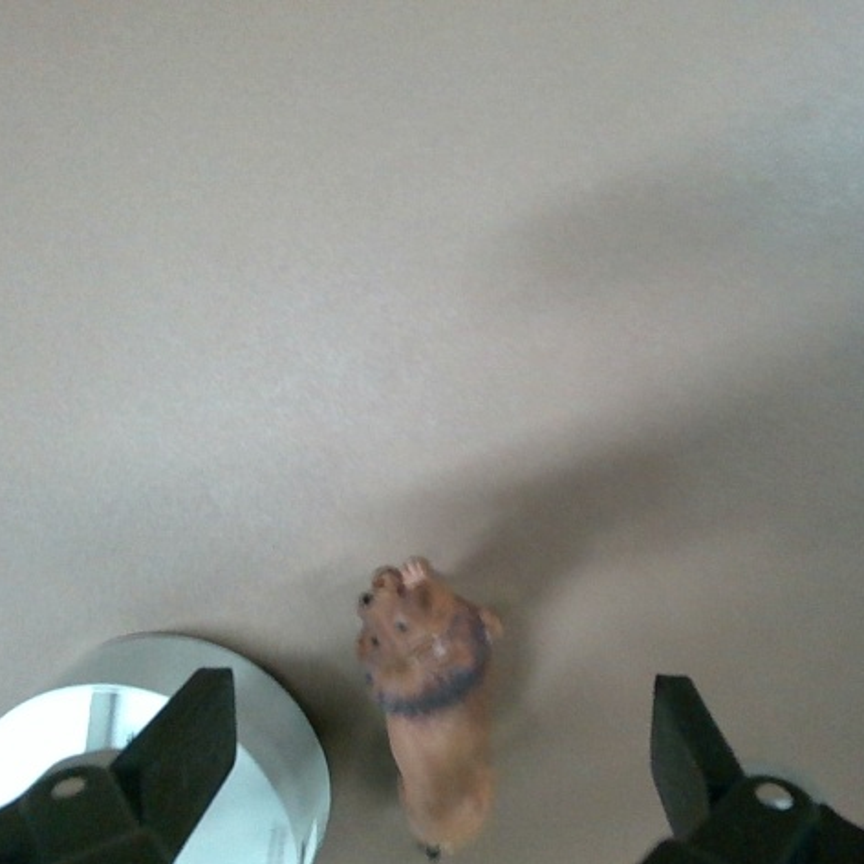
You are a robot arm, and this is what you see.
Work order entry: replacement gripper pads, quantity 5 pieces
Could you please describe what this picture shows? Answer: A small brown animal figurine lies on a plain beige-grey surface beside a shiny, silvery round object, with two dark gripper fingers reaching in from the bottom corners.
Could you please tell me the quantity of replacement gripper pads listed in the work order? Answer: 5 pieces
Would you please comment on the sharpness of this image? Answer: The image is somewhat soft and grainy, with little fine detail.
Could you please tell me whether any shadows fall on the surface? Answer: Yes, soft shadows stretch across the surface.
